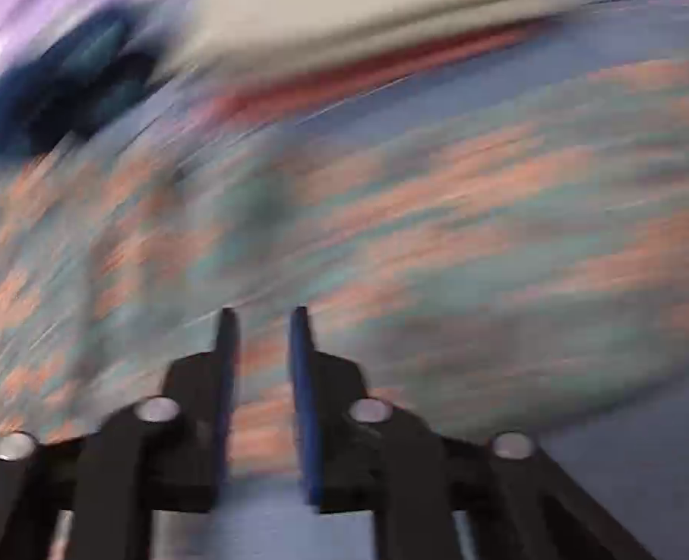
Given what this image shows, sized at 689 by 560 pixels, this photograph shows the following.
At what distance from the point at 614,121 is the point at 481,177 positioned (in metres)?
0.068

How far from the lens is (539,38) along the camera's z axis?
220 mm

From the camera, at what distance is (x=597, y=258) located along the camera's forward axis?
0.151 metres

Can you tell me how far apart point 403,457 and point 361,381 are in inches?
1.04

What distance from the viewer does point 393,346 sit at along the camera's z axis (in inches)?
6.61

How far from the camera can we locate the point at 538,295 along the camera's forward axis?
0.156m

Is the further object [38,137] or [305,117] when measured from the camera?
[38,137]

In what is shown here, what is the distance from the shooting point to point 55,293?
0.806 ft

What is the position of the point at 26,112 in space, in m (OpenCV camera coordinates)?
(-0.257, -0.131, 0.298)

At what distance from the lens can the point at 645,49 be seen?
0.186 meters

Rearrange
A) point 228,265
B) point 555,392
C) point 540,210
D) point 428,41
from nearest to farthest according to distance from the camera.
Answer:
point 555,392 < point 540,210 < point 228,265 < point 428,41

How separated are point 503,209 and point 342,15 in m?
0.130

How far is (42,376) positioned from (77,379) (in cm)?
2.9

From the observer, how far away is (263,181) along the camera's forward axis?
203 mm

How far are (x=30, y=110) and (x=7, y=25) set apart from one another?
2.446ft

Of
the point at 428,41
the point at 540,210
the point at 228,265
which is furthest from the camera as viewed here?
the point at 428,41

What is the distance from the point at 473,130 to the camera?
7.98 inches

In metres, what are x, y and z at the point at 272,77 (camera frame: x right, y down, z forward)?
(-0.037, -0.108, 0.230)

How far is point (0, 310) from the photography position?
0.251m

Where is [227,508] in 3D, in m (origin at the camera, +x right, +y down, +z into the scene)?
(-0.039, 0.086, 0.155)

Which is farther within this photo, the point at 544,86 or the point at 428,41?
the point at 428,41

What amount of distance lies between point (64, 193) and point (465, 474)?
11.55 inches

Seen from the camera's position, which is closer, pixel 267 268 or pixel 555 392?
pixel 555 392
